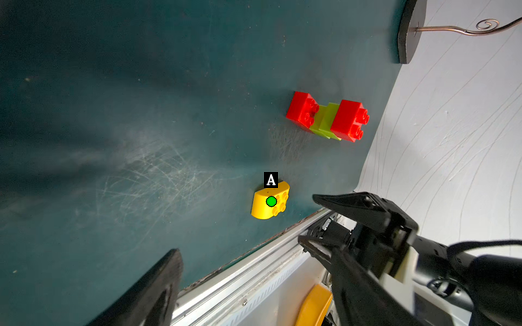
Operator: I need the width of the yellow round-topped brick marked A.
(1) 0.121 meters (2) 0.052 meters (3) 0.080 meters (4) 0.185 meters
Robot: (2)
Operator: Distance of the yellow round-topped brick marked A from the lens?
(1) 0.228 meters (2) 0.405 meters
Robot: (1)
